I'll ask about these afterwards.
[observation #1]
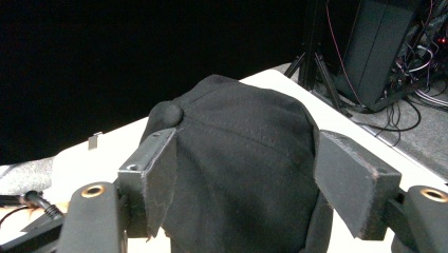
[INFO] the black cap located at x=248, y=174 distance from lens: 6 inches
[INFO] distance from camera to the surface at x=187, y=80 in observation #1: 46 inches
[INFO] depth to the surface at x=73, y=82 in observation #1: 36 inches
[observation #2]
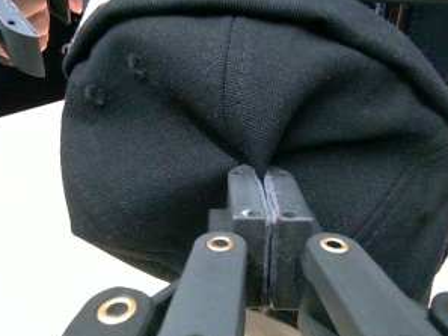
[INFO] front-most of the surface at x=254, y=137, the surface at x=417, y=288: the surface at x=254, y=137
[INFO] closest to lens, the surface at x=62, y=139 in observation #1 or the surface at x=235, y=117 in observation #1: the surface at x=235, y=117 in observation #1
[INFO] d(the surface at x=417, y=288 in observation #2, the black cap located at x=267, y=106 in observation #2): 4 inches
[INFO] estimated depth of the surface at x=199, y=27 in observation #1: 41 inches
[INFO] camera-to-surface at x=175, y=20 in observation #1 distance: 38 inches
